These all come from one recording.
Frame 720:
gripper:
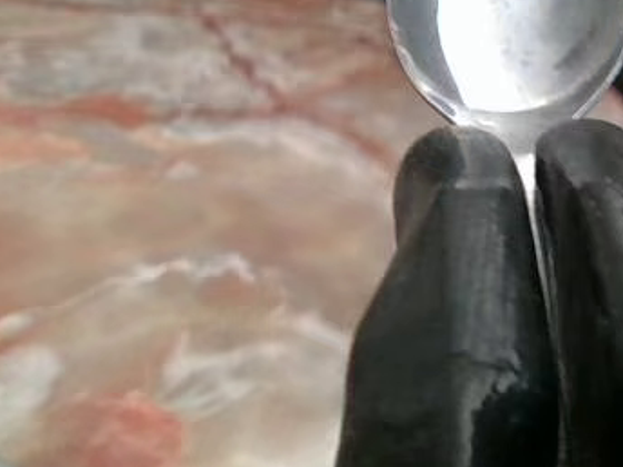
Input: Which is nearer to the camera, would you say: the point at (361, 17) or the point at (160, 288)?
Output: point at (160, 288)
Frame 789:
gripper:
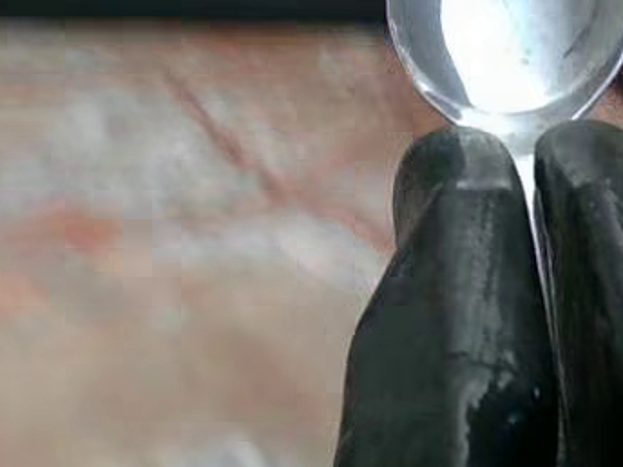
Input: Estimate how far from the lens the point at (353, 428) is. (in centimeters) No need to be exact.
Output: 6
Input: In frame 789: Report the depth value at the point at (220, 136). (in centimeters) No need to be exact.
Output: 53
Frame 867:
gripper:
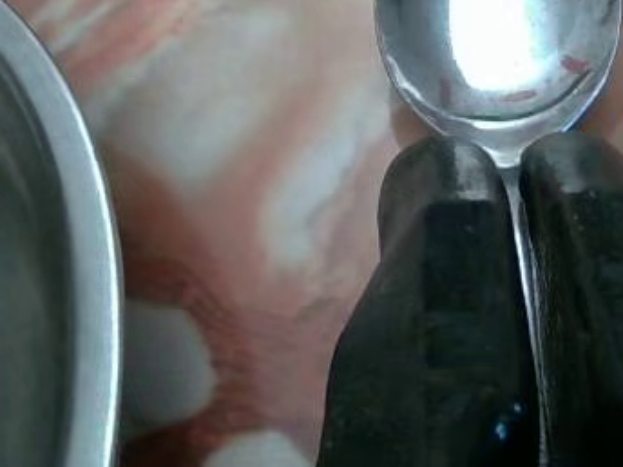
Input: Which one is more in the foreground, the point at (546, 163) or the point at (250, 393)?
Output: point at (546, 163)
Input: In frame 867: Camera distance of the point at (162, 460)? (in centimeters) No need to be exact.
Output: 11
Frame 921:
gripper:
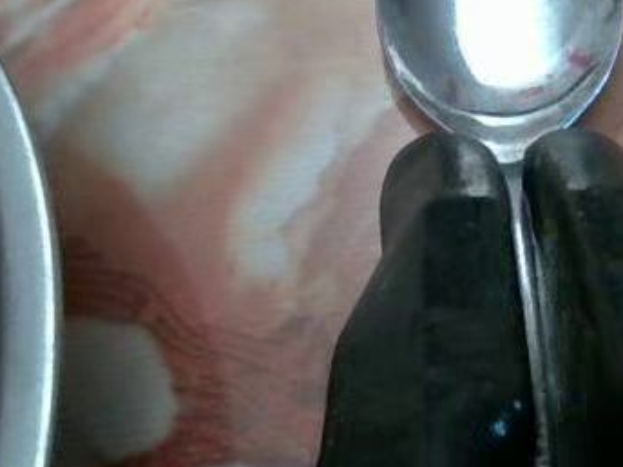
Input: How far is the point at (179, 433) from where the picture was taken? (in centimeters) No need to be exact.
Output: 10
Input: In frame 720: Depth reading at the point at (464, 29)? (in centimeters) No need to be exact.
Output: 11
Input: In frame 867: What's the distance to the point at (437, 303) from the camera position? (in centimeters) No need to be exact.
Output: 6
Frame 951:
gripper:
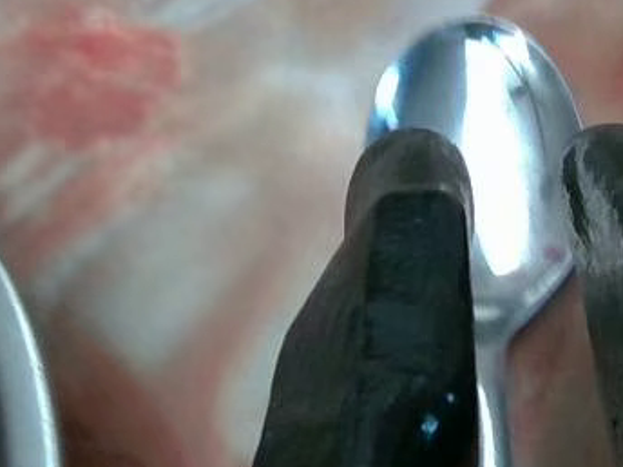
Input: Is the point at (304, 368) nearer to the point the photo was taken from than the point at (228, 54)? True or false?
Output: True
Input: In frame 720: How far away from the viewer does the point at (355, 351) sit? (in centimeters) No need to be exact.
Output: 7
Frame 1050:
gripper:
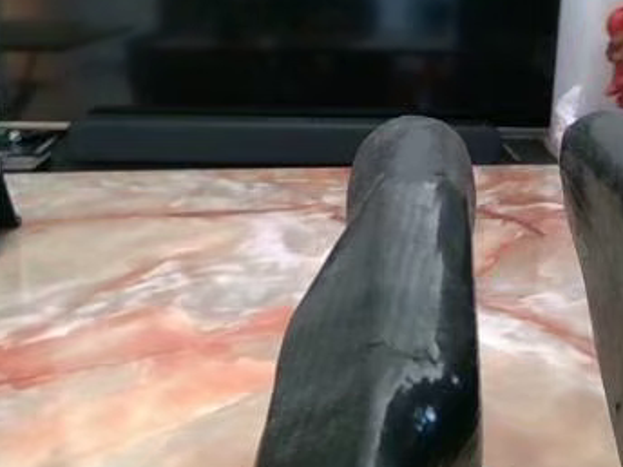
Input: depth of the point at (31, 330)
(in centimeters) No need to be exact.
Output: 52
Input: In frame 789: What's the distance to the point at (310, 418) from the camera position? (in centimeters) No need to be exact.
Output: 30
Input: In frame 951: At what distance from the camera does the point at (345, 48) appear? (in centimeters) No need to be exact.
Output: 17
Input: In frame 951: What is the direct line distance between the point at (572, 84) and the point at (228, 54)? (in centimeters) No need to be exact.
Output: 8
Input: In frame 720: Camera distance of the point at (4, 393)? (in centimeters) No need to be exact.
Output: 30
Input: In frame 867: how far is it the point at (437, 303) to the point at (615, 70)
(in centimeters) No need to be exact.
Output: 8
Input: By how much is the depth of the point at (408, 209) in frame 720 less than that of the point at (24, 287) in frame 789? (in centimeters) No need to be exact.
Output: 30
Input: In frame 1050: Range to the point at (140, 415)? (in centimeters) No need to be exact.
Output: 42
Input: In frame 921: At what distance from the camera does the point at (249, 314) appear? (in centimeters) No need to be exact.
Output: 11
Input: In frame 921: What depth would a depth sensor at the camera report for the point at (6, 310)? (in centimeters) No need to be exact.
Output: 8
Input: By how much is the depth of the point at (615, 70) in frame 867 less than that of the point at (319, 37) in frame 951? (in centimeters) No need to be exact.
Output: 5
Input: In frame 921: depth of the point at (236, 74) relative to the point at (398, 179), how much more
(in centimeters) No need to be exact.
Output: 3
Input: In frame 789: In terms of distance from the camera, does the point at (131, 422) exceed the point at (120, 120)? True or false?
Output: False
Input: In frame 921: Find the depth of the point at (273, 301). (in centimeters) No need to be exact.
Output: 11
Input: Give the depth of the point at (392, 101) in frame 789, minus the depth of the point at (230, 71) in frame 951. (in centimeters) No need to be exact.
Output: 42
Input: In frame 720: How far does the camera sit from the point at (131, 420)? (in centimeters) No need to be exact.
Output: 29
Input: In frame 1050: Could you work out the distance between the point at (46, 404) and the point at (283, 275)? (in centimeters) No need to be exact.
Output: 20
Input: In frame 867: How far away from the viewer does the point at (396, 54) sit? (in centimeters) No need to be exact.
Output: 13
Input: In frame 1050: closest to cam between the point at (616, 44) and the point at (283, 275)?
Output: point at (283, 275)
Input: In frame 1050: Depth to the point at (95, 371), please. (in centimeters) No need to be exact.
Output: 46
